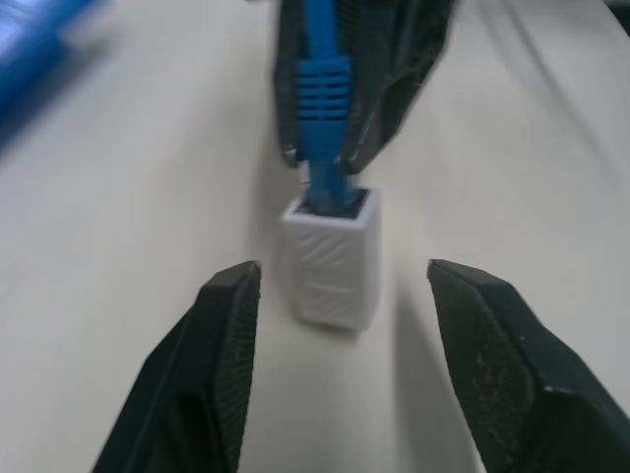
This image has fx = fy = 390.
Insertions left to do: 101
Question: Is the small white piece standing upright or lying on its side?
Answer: The small white piece is standing upright.

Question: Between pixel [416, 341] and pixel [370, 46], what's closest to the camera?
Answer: Pixel [370, 46].

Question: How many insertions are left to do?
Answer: There are 101 insertions left to do.

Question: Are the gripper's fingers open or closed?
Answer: Open

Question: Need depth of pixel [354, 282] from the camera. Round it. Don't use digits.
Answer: Ten centimetres.

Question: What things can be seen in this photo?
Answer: A small white block-shaped piece, a blue and black tool or connector above it, a blurry blue object and two dark gripper fingers are in view over a pale surface.

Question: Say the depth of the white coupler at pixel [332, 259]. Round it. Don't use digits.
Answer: Ten centimetres.

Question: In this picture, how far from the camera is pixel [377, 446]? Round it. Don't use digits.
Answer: Ten centimetres.

